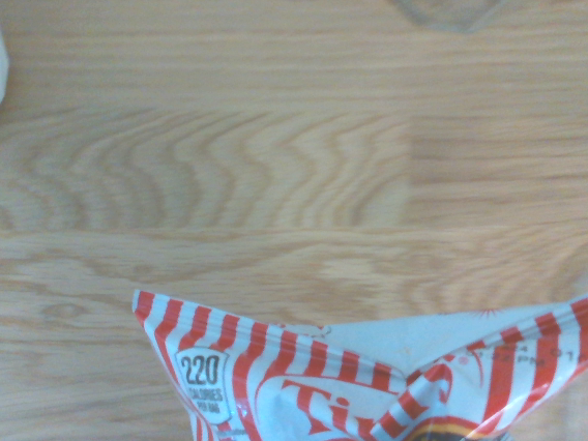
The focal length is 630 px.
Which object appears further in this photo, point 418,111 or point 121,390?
point 418,111

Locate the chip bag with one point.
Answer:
[362,390]

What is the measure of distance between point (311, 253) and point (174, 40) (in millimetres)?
109

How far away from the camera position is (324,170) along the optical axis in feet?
0.911

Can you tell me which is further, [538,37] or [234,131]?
[538,37]

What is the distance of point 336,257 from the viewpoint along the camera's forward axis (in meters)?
0.276

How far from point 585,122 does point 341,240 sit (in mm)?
130

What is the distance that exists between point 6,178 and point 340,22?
0.519 feet

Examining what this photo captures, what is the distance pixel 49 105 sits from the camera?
0.849 ft

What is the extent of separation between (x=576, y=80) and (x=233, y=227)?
0.175m

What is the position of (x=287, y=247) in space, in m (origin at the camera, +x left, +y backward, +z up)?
(0.003, -0.273, -0.012)

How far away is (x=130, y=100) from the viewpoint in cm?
26.5

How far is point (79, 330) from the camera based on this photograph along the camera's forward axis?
257 mm

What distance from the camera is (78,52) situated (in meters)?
0.262

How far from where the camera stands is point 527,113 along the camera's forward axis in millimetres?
295

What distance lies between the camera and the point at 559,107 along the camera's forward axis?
0.297 metres

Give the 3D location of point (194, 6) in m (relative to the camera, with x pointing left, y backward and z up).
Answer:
(0.044, -0.275, 0.094)
